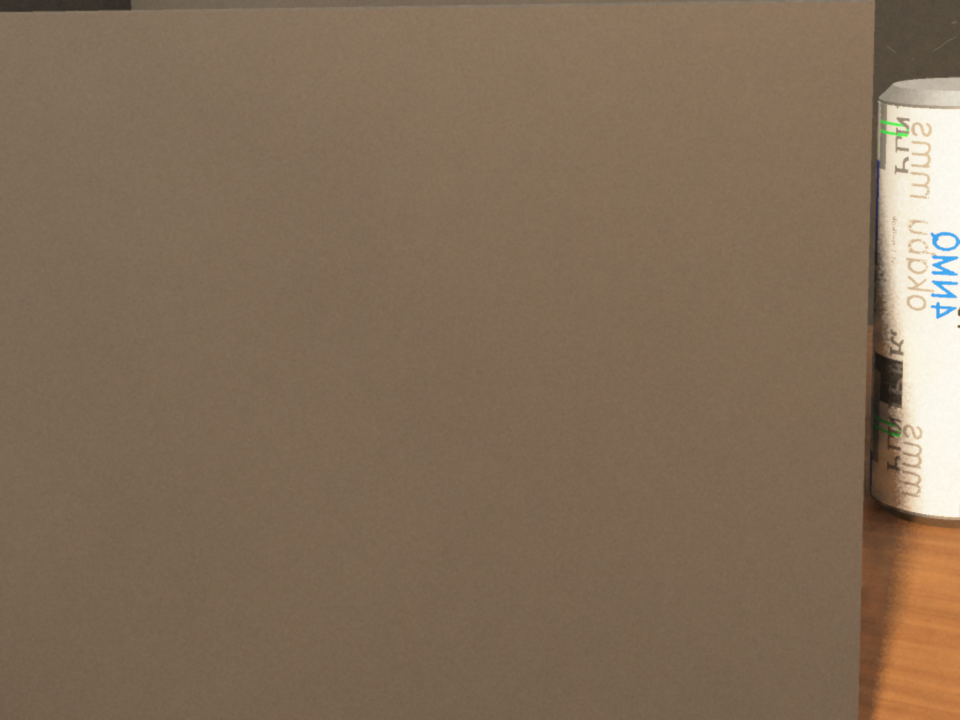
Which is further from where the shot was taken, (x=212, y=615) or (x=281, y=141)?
(x=212, y=615)

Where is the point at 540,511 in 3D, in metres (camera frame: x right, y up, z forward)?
(0.013, -0.032, 0.409)

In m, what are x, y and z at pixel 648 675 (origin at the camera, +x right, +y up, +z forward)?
(0.036, -0.068, 0.413)

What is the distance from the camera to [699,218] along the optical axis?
389mm

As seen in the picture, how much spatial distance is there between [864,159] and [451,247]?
8.5 centimetres

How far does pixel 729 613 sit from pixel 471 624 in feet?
0.183

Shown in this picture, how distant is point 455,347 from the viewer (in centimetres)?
40.3

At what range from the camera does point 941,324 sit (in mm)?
576

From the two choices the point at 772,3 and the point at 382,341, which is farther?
the point at 382,341

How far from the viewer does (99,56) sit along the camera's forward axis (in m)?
0.402

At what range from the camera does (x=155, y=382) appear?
0.416 meters

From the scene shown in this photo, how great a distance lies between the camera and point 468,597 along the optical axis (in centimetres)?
41.6

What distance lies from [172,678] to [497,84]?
0.500ft

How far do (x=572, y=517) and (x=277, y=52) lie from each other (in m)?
0.115

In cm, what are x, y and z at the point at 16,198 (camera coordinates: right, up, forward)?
(-9.9, 3.5, 41.2)

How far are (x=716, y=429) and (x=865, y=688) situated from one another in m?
0.111

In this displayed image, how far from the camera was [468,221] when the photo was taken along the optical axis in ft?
1.302

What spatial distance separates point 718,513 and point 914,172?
0.207m

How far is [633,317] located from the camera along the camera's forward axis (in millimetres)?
396

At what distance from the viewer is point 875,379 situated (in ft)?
1.977
